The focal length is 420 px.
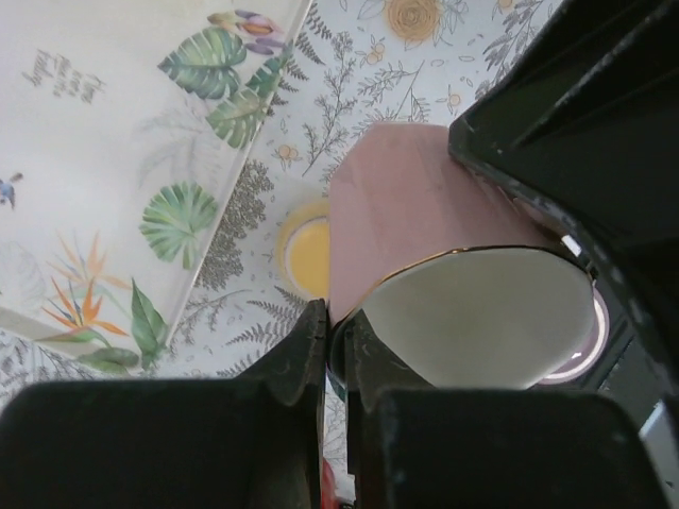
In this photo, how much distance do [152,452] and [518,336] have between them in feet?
0.483

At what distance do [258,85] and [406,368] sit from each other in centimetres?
30.9

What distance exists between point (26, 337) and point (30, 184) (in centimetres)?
12.8

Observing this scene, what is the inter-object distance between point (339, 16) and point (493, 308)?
0.284 metres

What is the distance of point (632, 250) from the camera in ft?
0.246

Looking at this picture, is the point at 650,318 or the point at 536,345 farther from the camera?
the point at 536,345

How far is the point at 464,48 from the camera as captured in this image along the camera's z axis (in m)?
0.344

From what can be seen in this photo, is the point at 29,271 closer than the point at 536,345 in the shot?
No

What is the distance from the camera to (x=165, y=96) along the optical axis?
0.335 m

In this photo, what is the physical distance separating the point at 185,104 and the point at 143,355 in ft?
0.712

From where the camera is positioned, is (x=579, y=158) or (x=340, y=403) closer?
(x=579, y=158)

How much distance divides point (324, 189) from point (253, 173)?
0.062 meters

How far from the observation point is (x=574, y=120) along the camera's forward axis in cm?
9.9

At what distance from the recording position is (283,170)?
0.352m

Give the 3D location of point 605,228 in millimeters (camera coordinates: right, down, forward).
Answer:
(54, -5, 83)

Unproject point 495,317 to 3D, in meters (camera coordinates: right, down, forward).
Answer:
(0.061, 0.024, 0.160)

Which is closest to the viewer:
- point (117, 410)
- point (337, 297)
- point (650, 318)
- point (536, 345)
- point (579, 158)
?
point (117, 410)

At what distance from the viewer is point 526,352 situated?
0.488 ft

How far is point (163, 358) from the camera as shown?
37.0 centimetres

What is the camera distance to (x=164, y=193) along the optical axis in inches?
13.61

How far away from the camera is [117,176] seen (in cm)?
34.3

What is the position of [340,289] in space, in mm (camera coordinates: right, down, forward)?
(0, 10, 123)

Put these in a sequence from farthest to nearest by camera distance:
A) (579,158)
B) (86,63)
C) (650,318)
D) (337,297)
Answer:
1. (86,63)
2. (337,297)
3. (579,158)
4. (650,318)
